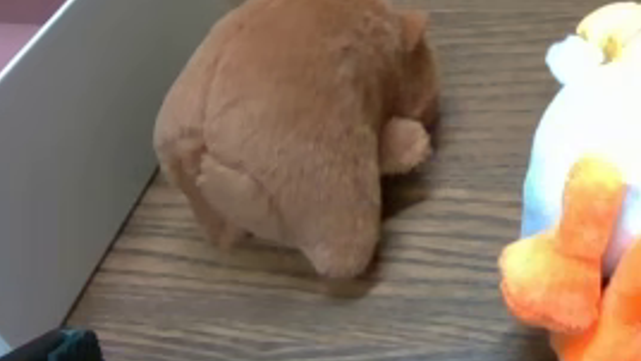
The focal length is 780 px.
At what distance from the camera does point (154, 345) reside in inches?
11.52

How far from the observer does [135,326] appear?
300 millimetres

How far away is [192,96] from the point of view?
0.267 meters

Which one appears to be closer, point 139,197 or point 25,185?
point 25,185

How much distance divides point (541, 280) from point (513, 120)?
12.1cm

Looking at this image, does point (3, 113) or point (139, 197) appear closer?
point (3, 113)

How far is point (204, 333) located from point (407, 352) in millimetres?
73

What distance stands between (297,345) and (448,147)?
10.6 cm

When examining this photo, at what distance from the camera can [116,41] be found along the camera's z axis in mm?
312

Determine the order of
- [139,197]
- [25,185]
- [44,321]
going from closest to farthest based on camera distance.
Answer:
1. [25,185]
2. [44,321]
3. [139,197]

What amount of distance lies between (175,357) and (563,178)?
14.7 cm

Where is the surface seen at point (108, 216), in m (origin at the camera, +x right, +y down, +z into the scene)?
(-0.080, 0.013, 0.324)

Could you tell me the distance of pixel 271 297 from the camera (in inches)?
11.67

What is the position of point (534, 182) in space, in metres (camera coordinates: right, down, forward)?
(0.069, 0.001, 0.246)

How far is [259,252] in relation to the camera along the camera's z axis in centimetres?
31.2

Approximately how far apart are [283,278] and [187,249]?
4.3 cm

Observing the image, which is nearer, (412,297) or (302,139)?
(302,139)

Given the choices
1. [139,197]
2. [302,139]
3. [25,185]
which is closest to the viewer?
[302,139]

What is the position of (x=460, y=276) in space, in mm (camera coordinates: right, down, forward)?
(52, 35, 284)

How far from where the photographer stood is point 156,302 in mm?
306

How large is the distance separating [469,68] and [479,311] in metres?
0.134

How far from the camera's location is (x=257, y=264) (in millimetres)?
308

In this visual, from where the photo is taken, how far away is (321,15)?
0.266 metres
